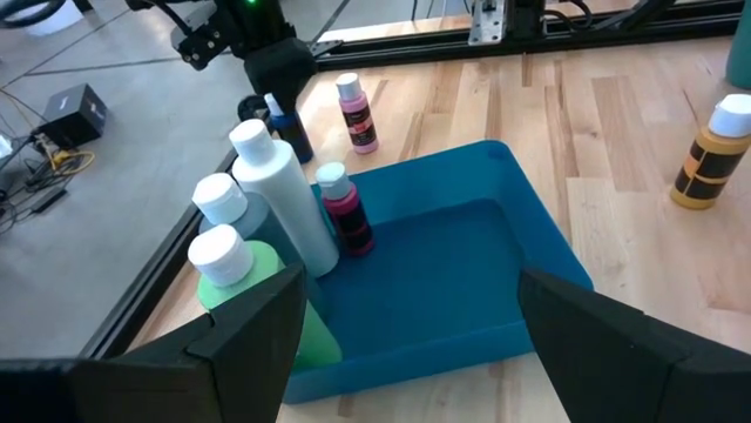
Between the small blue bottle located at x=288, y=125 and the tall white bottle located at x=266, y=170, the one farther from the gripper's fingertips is the small blue bottle.
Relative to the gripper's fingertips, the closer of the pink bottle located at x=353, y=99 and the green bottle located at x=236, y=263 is the green bottle.
